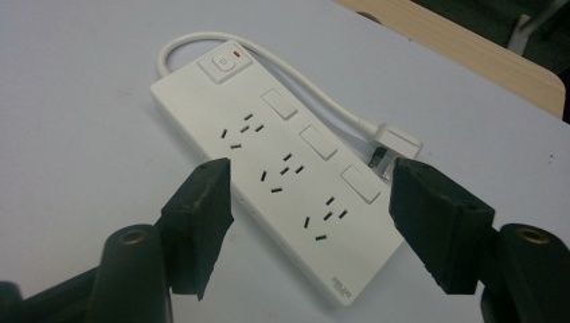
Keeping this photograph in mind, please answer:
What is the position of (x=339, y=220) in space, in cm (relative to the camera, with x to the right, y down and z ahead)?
(3.8, 4.1, 20.2)

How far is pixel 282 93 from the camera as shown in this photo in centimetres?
23.8

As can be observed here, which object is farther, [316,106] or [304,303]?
[316,106]

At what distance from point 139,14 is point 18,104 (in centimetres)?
13.2

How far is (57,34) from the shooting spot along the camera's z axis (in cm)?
26.2

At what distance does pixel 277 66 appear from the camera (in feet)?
0.873

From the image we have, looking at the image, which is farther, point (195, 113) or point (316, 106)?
point (316, 106)

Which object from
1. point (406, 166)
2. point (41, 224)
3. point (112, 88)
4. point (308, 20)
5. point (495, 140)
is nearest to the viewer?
point (406, 166)

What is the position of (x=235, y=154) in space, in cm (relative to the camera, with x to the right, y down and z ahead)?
(-3.5, -0.5, 21.2)

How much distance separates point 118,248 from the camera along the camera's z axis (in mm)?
64

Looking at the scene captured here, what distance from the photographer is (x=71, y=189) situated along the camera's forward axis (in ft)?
0.690

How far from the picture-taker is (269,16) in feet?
0.998

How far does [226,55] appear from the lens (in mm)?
243

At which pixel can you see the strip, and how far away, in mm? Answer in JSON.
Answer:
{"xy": [282, 176], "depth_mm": 209}

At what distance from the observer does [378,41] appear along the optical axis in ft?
1.012

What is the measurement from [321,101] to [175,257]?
7.95 inches

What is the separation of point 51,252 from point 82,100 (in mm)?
121

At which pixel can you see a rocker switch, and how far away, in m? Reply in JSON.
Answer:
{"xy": [223, 63], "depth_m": 0.240}

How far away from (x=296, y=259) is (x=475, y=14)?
1.564 metres
